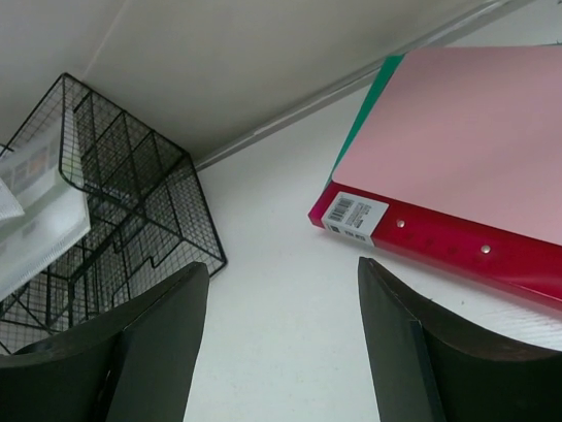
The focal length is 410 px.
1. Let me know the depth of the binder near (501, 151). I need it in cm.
38.8
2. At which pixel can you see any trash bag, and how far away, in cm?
not in the image
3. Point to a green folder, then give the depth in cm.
(376, 90), 53.7 cm
